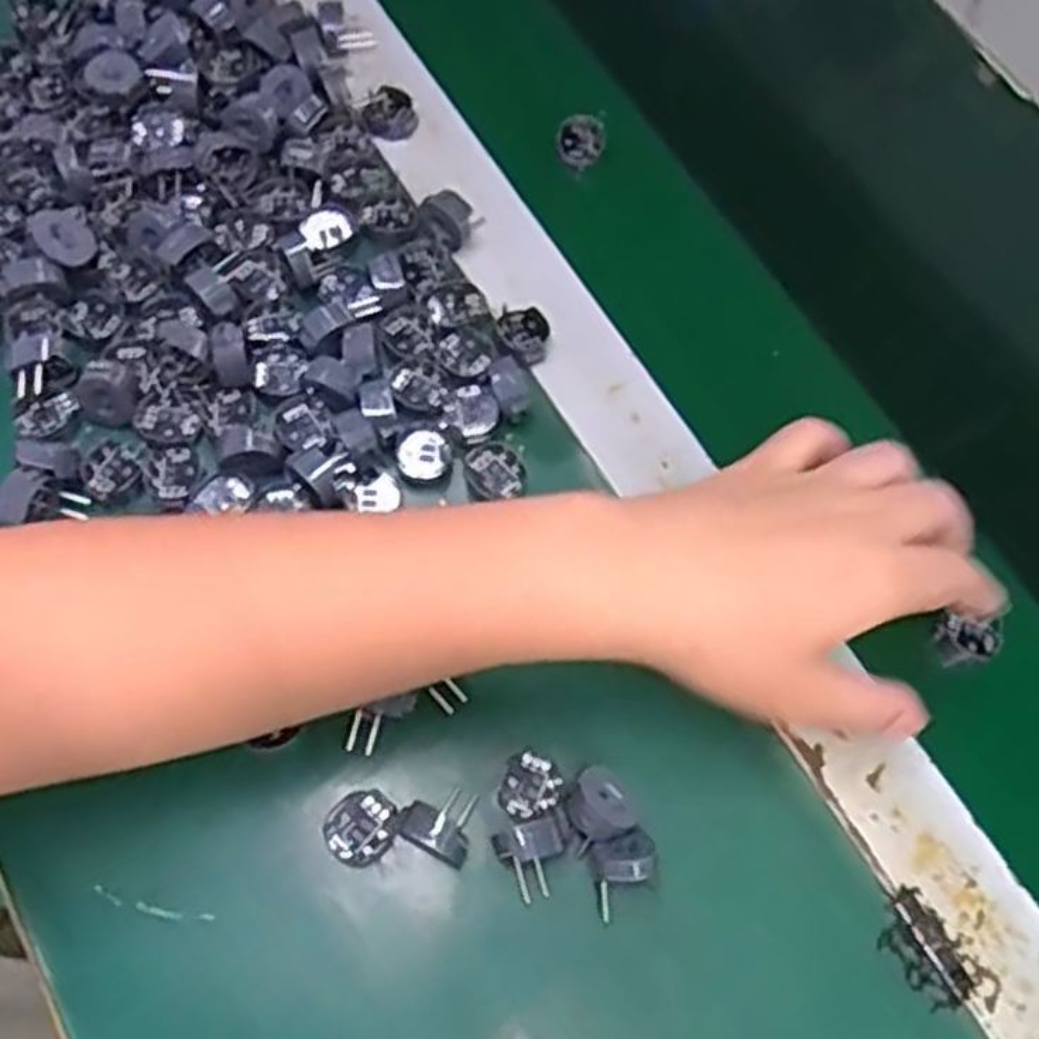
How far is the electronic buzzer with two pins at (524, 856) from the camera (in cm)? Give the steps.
Edge pixels: (516, 823), (547, 898)
True size ≈ 3.2 cm
Apparent size = √((547 - 516)² + (898 - 823)²) = 81 px
Focal length ≈ 1030 px
Distance = focal length × true size / apparent size = 1030 × 3.2 / 81 = 40.7 cm
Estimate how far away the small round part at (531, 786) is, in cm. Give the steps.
Edge pixels: (527, 749), (527, 821)
True size ≈ 2.9 cm
Apparent size = 821 - 749 = 72 px
Distance = focal length × true size / apparent size = 1030 × 2.9 / 72 = 41.5 cm
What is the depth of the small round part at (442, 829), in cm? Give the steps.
Edge pixels: (396, 821), (468, 821)
True size ≈ 2.9 cm
Apparent size = 468 - 396 = 72 px
Distance = focal length × true size / apparent size = 1030 × 2.9 / 72 = 41.5 cm
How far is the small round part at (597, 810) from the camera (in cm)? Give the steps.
Edge pixels: (583, 768), (615, 839)
True size ≈ 3.1 cm
Apparent size = √((615 - 583)² + (839 - 768)²) = 78 px
Distance = focal length × true size / apparent size = 1030 × 3.1 / 78 = 40.9 cm
